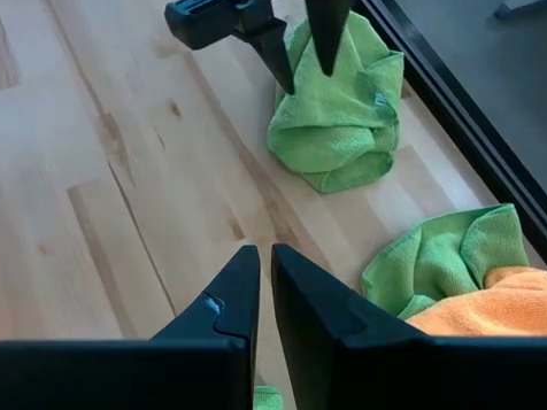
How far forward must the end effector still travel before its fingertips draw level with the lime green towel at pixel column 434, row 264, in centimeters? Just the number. 20.3
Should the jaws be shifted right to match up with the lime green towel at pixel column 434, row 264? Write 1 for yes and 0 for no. 1
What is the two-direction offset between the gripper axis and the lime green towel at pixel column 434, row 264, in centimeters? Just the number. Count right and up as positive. [17.1, -11.8]
